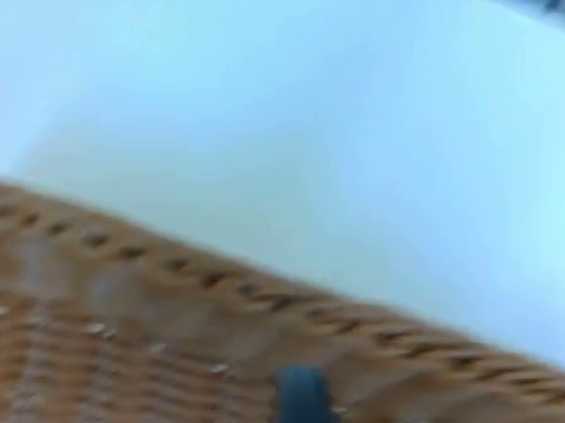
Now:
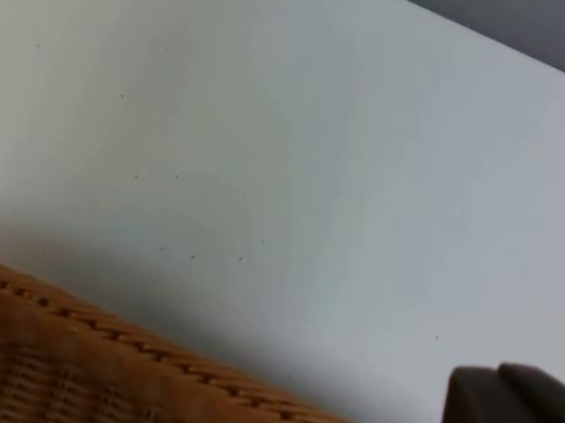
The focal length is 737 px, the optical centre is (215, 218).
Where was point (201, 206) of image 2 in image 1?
[378, 284]
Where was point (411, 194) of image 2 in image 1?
out of view
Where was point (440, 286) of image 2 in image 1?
out of view
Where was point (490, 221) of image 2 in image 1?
out of view
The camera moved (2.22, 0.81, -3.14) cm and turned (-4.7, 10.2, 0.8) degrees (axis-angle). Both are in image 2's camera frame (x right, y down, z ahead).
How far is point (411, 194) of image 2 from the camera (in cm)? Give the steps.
Same point in image 1: out of view, so can't triangulate
Depth ~ 42.2 cm
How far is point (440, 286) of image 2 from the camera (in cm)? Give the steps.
Same point in image 1: out of view, so can't triangulate
Depth ~ 41.1 cm
